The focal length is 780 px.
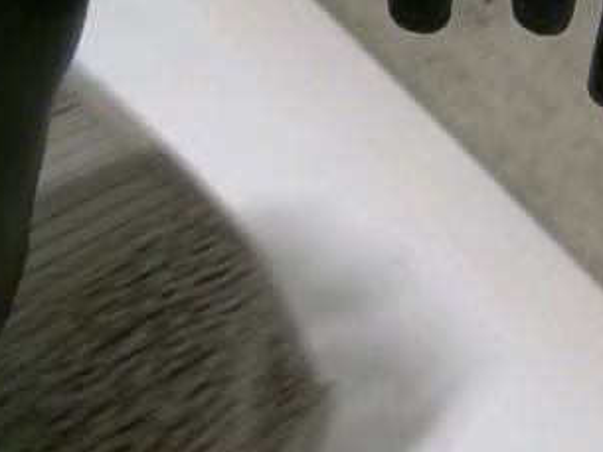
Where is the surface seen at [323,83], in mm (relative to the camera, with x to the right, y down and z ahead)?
(13, -76, 431)

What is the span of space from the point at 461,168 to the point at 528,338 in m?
0.164

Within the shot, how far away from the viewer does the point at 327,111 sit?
0.402m

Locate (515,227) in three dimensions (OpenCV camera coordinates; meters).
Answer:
(0.128, 0.001, 0.459)

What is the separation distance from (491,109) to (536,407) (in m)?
0.259

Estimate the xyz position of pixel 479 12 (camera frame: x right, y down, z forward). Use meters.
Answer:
(0.112, -0.133, 0.493)

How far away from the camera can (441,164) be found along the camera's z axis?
455mm

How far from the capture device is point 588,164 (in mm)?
479

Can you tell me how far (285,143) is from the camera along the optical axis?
33.9cm

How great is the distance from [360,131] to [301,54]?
0.063m

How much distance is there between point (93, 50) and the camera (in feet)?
0.967

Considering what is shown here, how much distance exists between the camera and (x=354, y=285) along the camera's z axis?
275 mm

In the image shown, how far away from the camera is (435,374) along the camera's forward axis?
259mm

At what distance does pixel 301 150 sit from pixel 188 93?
5.4 centimetres

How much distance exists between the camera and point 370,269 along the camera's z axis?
0.294 m

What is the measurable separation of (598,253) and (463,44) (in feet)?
0.522

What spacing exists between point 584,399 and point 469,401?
0.319 ft

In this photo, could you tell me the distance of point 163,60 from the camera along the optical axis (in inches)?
12.77
